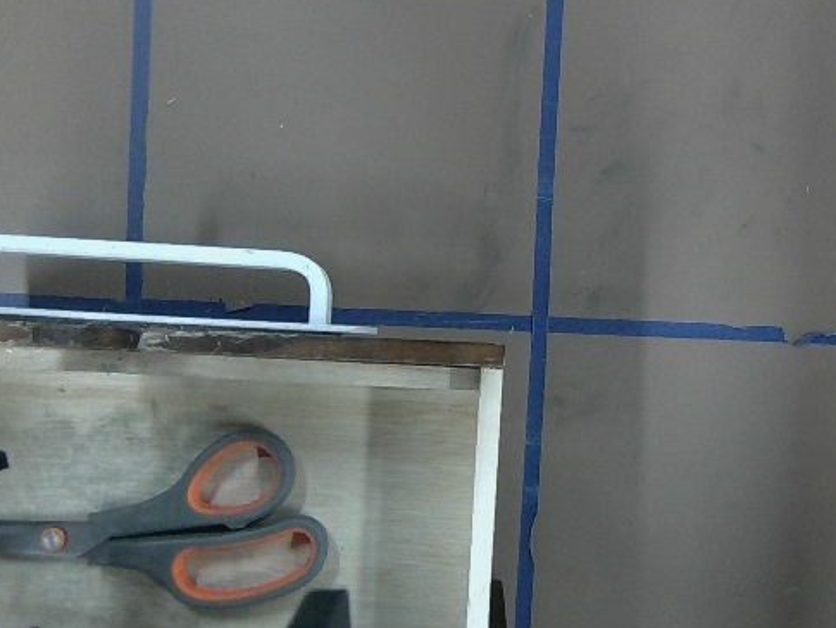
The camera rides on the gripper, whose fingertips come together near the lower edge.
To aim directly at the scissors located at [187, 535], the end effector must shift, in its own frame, down.
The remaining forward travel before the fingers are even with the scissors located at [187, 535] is 20.1 centimetres.
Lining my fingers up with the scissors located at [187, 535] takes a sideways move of 17.0 centimetres left.
